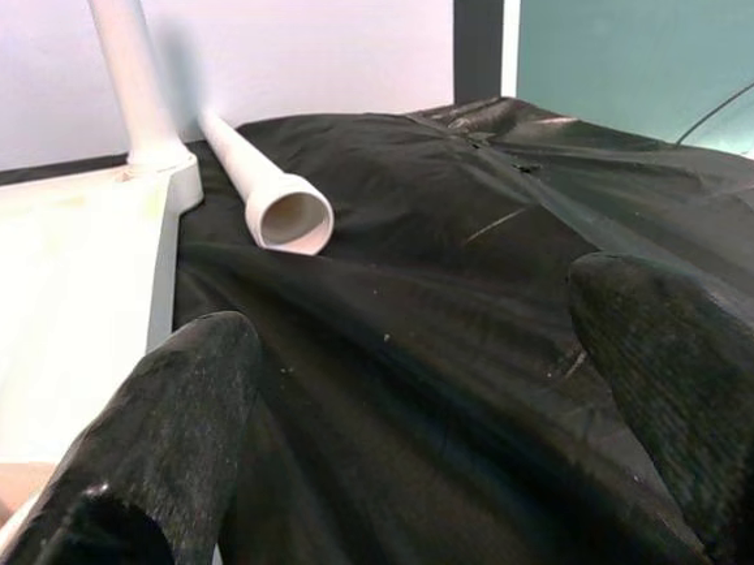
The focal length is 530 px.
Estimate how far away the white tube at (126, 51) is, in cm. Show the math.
True size ≈ 3.5 cm
Endpoints: (105, 58), (150, 45)
Apparent size = √((150 − 105)² + (58 − 45)²) = 47 px
Depth = focal length × true size ÷ apparent size = 530 × 3.5 ÷ 47 = 39.5 cm
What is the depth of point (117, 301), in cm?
25.0
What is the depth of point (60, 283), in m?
0.272
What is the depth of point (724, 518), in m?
0.064
